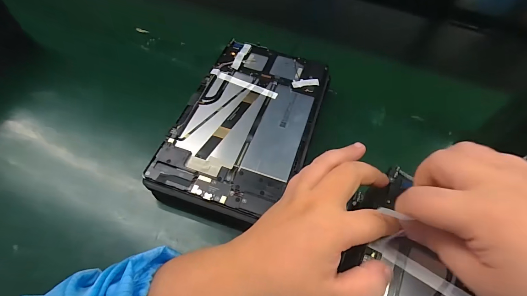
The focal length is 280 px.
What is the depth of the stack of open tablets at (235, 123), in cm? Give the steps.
Opposite edges: (295, 56), (194, 213)
Physical size ≈ 23.0 cm
Size in pixels = √((295 − 194)² + (213 − 56)²) = 187 px
Depth = focal length × physical size ÷ size in pixels = 280 × 23.0 ÷ 187 = 34.4 cm
